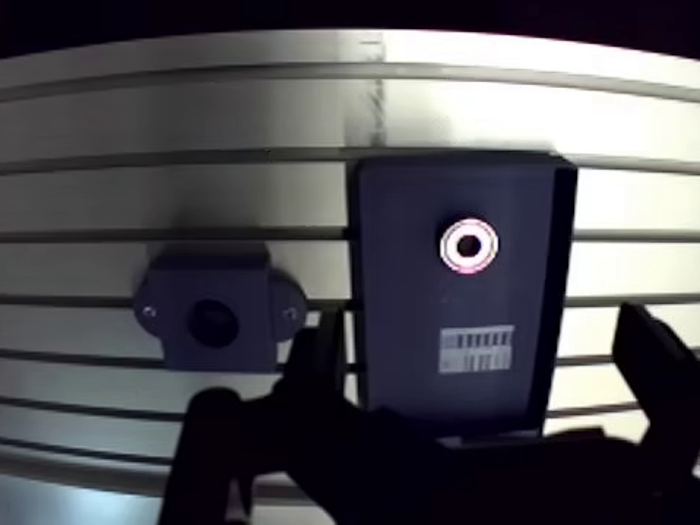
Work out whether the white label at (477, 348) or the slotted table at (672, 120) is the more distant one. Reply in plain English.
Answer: Of the white label at (477, 348) and the slotted table at (672, 120), the more distant from the viewpoint is the white label.
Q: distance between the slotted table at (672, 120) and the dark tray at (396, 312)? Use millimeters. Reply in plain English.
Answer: The segment joining the slotted table at (672, 120) and the dark tray at (396, 312) has a length of 223 mm.
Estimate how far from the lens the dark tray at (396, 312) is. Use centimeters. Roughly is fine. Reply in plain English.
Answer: The dark tray at (396, 312) has a depth from the camera of 36 cm.
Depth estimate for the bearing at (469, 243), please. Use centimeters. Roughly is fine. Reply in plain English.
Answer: From the viewpoint of this photo, the bearing at (469, 243) is 34 cm away.
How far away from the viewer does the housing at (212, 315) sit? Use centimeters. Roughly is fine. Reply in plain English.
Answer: The distance from the camera to the housing at (212, 315) is 35 cm.
